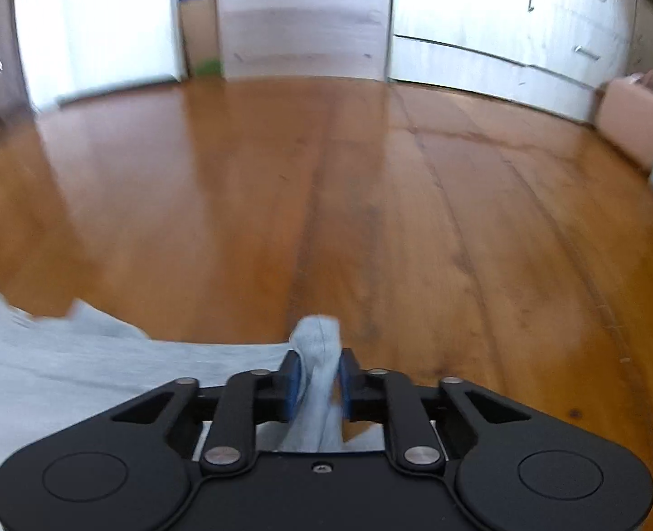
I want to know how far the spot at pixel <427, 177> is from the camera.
18 in

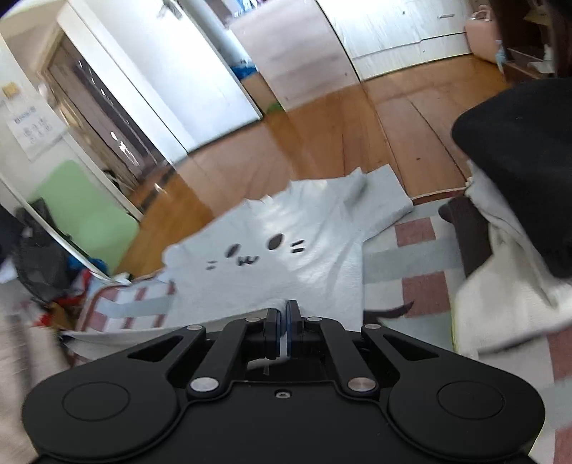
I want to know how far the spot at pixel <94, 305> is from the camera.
32 in

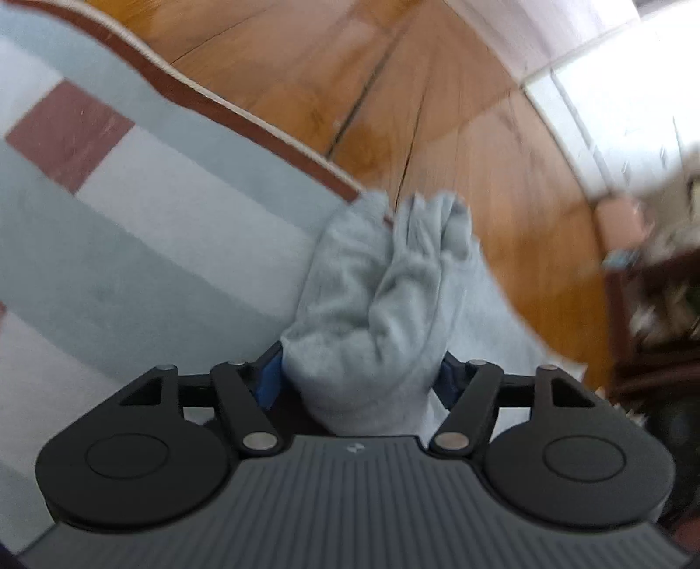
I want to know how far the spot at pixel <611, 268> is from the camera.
39 in

